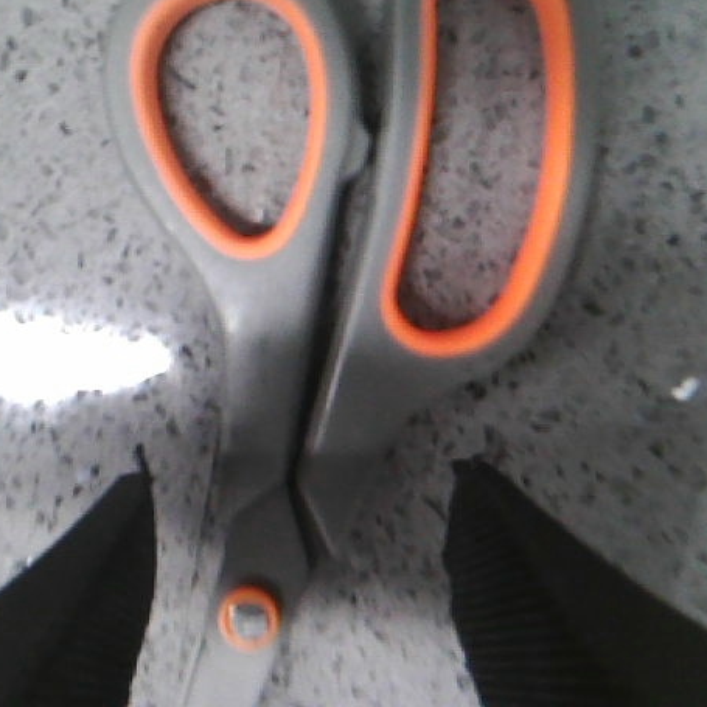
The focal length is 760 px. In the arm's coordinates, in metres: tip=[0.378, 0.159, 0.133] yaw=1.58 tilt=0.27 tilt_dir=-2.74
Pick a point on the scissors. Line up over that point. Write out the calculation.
Scissors: at (313, 412)
Where the gripper would land: (317, 500)
Gap right in the image ≈ -0.001 m
Gap up in the image ≈ 0.015 m
Image right, in the arm's axes = (cos(yaw), sin(yaw)) = (cos(1.58), sin(1.58)) = (-0.009, 1.000)
Image up, in the arm's axes = (-sin(yaw), cos(yaw)) = (-1.000, -0.009)
Move = gap right × image right + gap up × image up = -0.001 × (-0.009, 1.000) + 0.015 × (-1.000, -0.009) = (-0.015, -0.001) m
Goal = tip + move = (0.378, 0.159) + (-0.015, -0.001) = (0.363, 0.158) m
Distance to move = √((-0.015)² + (-0.001)²) = 0.015 m
Lined up to begin with (within 0.02 m)? 0.015 < 0.02, so yes
